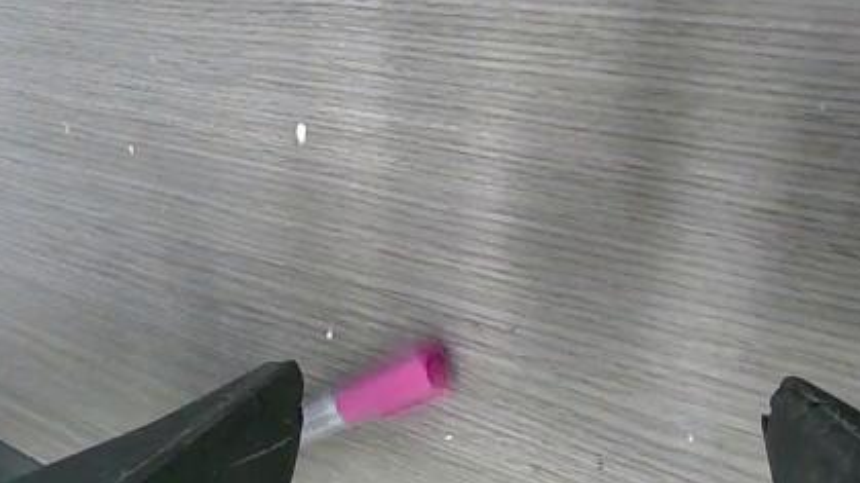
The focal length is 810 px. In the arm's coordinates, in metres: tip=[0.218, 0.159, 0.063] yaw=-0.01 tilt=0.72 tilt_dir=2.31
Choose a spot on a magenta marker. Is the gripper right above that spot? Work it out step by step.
Magenta marker: pixel (411, 381)
Where the gripper would land: (641, 300)
Offset right in the image ≈ -0.067 m
Offset up in the image ≈ -0.037 m
Image right, in the arm's axes = (cos(yaw), sin(yaw)) = (cos(-0.01), sin(-0.01)) = (1.000, -0.010)
Image up, in the arm's axes = (-sin(yaw), cos(yaw)) = (0.010, 1.000)
Move = offset right * image right + offset up * image up = -0.067 * (1.000, -0.010) + (-0.037) * (0.010, 1.000) = (-0.067, -0.036) m
New position = tip + move = (0.218, 0.159) + (-0.067, -0.036) = (0.151, 0.123) m
Length of the move = sqrt((-0.067)^2 + (-0.036)^2) = 0.076 m
Lined up (within 0.02 m)? 0.076 >= 0.02, so no
